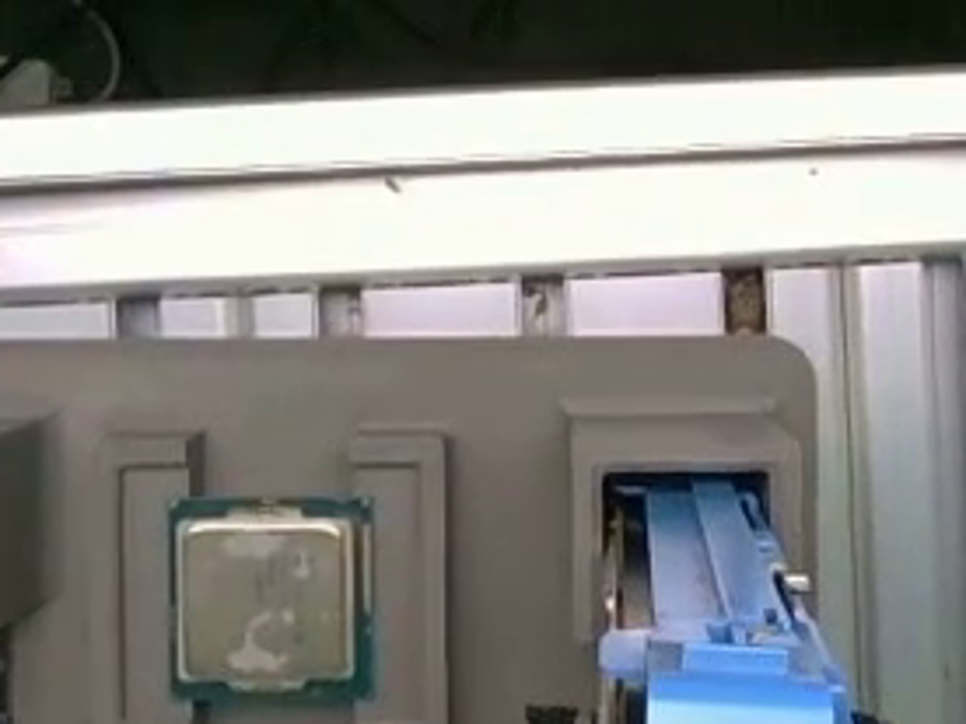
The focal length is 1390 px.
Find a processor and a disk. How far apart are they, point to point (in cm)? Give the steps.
Processor: at (260, 599), depth ≈ 25.4 cm
Disk: at (698, 585), depth ≈ 18.1 cm
Gap across the image ≈ 8.0 cm
Depth gap = 25.4 − 18.1 = 7.3 cm
Straight-line distance = √(gap across the image² + depth gap²) = √(8.0² + 7.3²) = 10.8 cm
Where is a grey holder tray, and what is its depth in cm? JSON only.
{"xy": [467, 410], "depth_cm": 26.7}
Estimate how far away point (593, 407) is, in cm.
25.8
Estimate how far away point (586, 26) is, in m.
1.100
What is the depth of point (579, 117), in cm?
27.5
